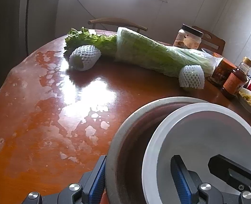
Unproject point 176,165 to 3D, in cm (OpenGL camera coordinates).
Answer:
(3.6, -4.5, -9.4)

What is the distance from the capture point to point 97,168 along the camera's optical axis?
95 millimetres

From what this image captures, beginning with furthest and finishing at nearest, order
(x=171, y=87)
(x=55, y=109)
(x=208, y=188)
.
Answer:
(x=171, y=87), (x=55, y=109), (x=208, y=188)

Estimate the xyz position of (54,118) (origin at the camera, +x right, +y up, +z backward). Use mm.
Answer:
(-104, -21, -194)

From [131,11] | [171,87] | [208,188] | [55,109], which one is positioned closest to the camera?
[208,188]

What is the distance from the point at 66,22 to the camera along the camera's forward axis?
3.467ft

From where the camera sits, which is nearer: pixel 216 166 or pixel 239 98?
pixel 216 166

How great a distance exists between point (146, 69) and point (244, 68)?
30.8 centimetres

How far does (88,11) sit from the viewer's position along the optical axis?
3.433 feet

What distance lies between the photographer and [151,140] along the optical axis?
0.290ft

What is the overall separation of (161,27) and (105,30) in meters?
0.517

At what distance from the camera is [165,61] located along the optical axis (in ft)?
1.094

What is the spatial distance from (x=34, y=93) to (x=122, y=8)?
1.176 meters

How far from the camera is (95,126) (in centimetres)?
20.0

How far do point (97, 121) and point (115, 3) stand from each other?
120.9 centimetres

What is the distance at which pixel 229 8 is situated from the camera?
0.994m

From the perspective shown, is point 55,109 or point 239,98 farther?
point 239,98

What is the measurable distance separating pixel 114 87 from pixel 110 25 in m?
1.070

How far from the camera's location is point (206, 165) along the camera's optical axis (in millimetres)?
116

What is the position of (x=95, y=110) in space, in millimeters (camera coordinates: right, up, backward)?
(-47, -12, -224)

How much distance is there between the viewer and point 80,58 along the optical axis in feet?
0.895

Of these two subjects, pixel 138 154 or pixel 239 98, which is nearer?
pixel 138 154

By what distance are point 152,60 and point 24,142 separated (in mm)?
308
